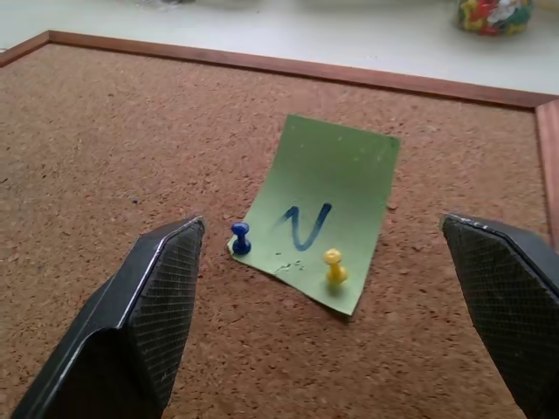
Q: What's the length of the vector from the green note near [324, 209] to the blue pushpin near [240, 237]? I need it in cm. A rough figure will do. Don't use digits.
A: four centimetres
Q: Find the distance between the surface at [555, 170] and the surface at [402, 154]. I need it in cm. A rough figure will do. Don't use digits.
A: seven centimetres
Q: Can you estimate how far the surface at [113, 185] is from the surface at [371, 353]? I need it in cm. A rough figure will do. Don't use digits.
A: thirteen centimetres
Q: Let me check the distance from the surface at [47, 270] to the surface at [24, 56]. I need it in cm. A rough figure will do. Don't use digits.
A: twenty-three centimetres
Q: Depth check: is the surface at [555, 170] in front of the blue pushpin near [240, 237] from the camera's point of view? Write 1 for yes and 0 for no.
A: 0
Q: Can you tell how much farther the camera is from the surface at [24, 56] than from the surface at [460, 223]? I need it in cm. A rough figure will do. Don't use digits.
A: eighteen centimetres
